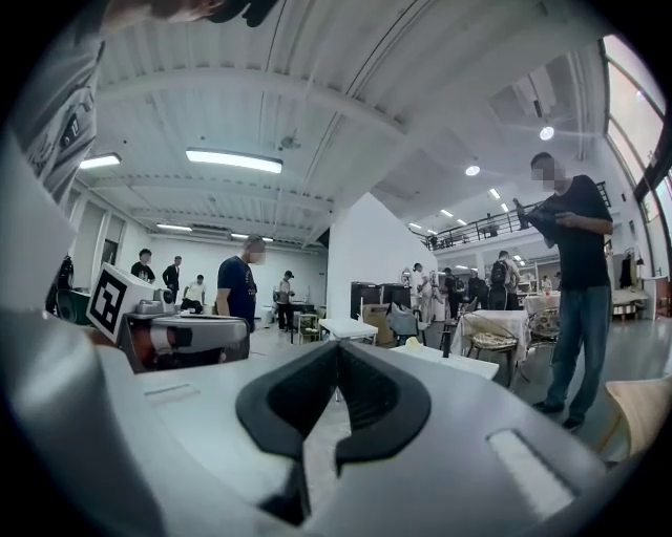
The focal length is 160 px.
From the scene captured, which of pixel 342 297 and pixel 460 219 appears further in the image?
pixel 460 219

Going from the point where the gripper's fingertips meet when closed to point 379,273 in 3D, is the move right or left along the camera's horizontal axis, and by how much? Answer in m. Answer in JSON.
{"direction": "right", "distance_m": 0.935}

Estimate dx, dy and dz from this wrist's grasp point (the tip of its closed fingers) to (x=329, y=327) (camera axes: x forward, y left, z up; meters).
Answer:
(1.628, 0.118, -0.683)

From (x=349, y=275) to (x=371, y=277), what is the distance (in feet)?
3.73

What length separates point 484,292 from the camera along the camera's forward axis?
107.61 inches

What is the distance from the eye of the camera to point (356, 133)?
1454 millimetres

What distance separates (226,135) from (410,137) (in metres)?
2.02

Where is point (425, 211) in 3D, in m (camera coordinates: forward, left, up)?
(7.522, -4.495, 2.752)

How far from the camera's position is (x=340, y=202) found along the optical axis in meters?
2.62

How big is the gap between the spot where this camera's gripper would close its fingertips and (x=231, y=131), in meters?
2.28

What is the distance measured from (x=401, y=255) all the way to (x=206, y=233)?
593.2cm

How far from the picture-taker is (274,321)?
4827 millimetres

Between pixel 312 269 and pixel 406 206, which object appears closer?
pixel 312 269

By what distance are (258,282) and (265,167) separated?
3997mm

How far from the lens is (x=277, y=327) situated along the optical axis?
171.12 inches

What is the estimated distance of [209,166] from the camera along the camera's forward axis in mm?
1749

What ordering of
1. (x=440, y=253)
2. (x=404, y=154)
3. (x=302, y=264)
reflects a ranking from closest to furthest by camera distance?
1. (x=404, y=154)
2. (x=302, y=264)
3. (x=440, y=253)

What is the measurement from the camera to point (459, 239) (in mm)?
6140

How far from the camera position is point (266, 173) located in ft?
6.97

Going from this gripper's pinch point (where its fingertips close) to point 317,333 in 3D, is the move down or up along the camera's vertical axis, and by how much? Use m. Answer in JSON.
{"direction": "down", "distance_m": 1.265}

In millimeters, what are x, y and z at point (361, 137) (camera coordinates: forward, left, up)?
(1509, -243, 1425)

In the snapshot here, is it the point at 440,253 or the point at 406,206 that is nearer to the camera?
the point at 440,253

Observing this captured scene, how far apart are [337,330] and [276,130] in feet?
7.48

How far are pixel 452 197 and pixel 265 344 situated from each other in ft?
30.30

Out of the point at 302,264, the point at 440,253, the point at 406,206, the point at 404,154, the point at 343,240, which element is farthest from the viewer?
the point at 406,206

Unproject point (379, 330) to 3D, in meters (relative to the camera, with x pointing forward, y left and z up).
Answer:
(2.462, -0.651, -1.115)

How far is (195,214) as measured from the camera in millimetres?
3227
